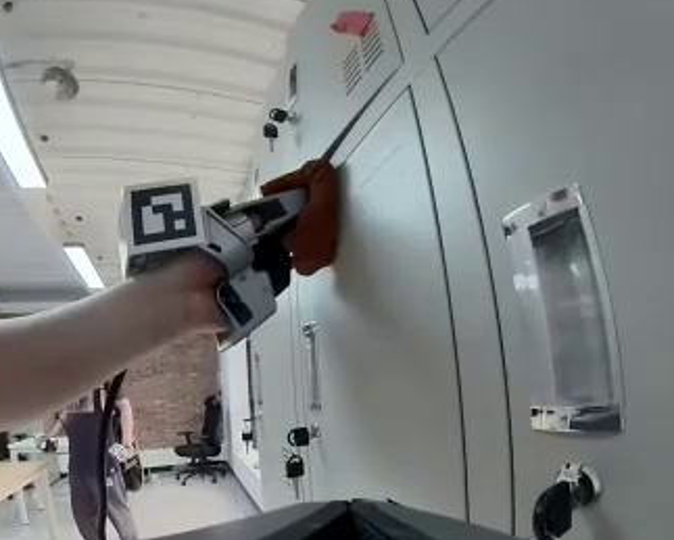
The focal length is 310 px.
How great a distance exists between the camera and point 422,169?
21.8 cm

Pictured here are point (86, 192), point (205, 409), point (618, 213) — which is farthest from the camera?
point (205, 409)

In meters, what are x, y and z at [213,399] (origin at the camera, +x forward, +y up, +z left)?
(3.502, -1.523, 1.532)

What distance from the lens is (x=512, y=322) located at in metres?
0.147

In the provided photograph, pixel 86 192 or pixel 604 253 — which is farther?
pixel 86 192

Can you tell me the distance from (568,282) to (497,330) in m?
0.045

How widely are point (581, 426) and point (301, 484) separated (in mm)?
380

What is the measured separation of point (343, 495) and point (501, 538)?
10.72 inches

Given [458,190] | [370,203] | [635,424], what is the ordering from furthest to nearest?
[370,203] → [458,190] → [635,424]

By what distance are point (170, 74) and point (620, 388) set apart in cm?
213.9

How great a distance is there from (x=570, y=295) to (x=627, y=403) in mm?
53

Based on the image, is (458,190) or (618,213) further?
(458,190)

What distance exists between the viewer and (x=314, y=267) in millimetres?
332

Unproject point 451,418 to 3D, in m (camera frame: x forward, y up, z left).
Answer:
(0.172, -0.089, -0.072)

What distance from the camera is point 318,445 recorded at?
1.086 ft

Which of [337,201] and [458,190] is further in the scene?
[337,201]

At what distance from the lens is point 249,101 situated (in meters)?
1.890

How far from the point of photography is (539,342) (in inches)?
5.19

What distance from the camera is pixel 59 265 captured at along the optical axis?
277.8 centimetres

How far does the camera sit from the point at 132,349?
0.238m

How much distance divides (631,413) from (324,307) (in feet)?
0.913

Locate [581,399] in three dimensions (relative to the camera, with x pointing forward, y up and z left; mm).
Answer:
(109, -52, -108)

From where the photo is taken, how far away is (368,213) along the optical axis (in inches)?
10.75
